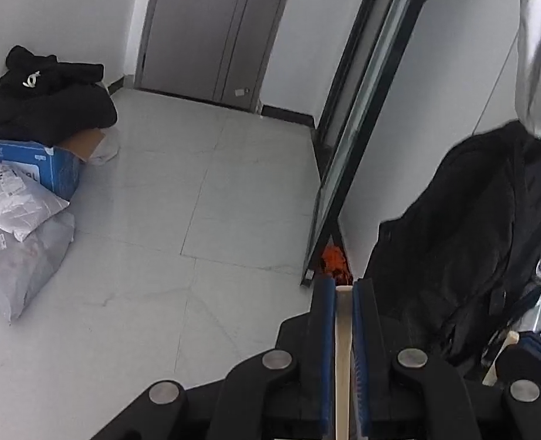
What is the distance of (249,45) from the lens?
209.4 cm

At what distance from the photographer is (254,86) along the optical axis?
2.26 meters

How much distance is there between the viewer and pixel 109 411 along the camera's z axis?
667 millimetres

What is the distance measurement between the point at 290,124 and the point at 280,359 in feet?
7.69

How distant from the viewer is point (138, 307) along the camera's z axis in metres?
0.93

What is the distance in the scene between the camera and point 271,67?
7.133ft

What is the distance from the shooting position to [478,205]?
0.36 metres

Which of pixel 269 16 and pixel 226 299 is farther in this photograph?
pixel 269 16

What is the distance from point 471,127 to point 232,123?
167.4 cm

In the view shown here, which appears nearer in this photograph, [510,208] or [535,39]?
[535,39]

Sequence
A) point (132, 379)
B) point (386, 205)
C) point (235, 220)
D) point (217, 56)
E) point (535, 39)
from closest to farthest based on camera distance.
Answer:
point (535, 39)
point (132, 379)
point (386, 205)
point (235, 220)
point (217, 56)

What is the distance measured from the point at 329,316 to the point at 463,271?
13.08 inches

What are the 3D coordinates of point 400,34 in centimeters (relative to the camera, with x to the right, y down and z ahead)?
(27.3, -41.0, 68.4)

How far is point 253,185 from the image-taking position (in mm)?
1595

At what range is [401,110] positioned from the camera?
0.94 metres

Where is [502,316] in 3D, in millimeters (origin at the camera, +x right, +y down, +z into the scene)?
(278, 125, 366)

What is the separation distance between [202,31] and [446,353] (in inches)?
87.64

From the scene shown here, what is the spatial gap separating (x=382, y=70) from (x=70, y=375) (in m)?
1.01

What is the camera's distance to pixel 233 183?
1564mm

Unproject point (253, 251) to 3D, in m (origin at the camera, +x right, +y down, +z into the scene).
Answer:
(-0.058, 0.106, 1.235)

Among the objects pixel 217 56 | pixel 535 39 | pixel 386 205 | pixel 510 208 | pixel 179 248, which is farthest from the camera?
pixel 217 56

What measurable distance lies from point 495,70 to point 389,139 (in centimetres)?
45.1

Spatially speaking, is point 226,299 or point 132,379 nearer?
point 132,379
